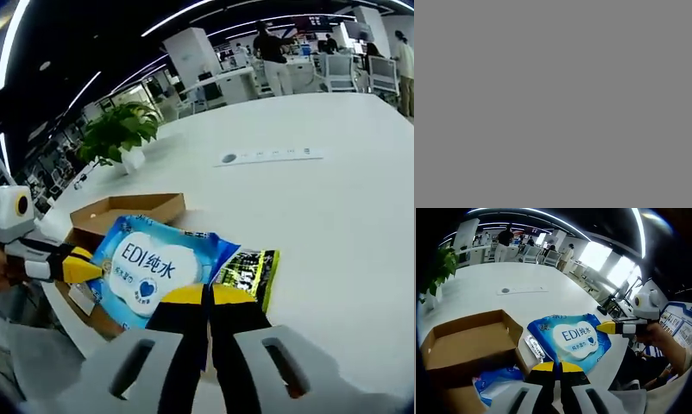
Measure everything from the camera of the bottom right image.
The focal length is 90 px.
Question: Which is nearest the camera out of the spot at (611,379) and the spot at (585,296)?
Answer: The spot at (611,379).

Question: Which is nearest the camera out of the spot at (502,381) and the spot at (591,269)?
Answer: The spot at (502,381).

Question: Which is nearest the camera out of the spot at (605,293) and the spot at (598,270)?
Answer: The spot at (605,293).

Question: How far would I have to move to get from the spot at (605,293) to the spot at (594,350) in a straight line? Report lengths in mm.
Answer: Approx. 2082mm.

Question: Let me know the depth of the spot at (594,350). Report lengths in mm.
Answer: Approx. 156mm.

Question: Give an estimate of the distance between the spot at (598,270) and the spot at (502,381). Report lengths in mm.
Answer: Approx. 4856mm.

